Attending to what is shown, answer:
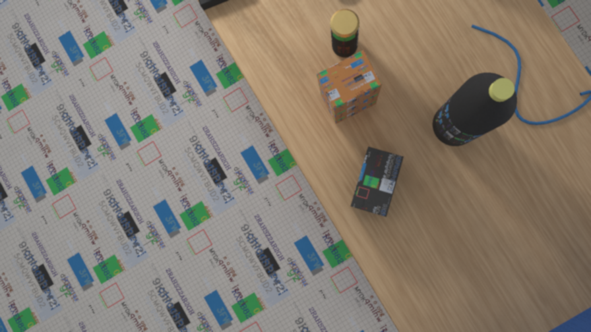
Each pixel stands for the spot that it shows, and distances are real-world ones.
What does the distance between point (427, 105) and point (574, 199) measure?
33.3 centimetres

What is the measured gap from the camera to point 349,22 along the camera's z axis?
2.990 ft

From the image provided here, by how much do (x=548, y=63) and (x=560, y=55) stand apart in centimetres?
2.9

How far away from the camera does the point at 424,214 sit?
1.003m

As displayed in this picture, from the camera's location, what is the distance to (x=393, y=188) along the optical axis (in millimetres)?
940

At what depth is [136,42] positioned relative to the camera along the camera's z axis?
6.405 feet

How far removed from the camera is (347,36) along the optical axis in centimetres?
91.3

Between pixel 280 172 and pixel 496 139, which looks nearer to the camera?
pixel 496 139

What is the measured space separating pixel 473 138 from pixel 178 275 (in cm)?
130.8

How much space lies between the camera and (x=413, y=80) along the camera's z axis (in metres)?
1.026

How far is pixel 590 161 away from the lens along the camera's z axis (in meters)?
0.981

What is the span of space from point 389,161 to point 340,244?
919mm

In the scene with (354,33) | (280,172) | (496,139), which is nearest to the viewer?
(354,33)

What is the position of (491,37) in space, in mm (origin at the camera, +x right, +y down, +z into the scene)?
(392, -257, 1018)

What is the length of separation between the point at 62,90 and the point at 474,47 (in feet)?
5.174

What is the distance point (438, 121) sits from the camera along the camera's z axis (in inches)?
37.24

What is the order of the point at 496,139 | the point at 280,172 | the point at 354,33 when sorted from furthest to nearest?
the point at 280,172 → the point at 496,139 → the point at 354,33

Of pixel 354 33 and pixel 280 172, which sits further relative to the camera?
pixel 280 172

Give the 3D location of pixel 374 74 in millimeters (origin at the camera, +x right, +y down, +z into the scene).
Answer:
(136, -156, 865)

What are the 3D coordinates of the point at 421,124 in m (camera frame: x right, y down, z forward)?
(0.253, -0.083, 1.017)

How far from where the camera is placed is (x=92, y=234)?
1.909 meters

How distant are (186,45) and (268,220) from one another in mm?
734

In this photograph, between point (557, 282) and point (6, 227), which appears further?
point (6, 227)
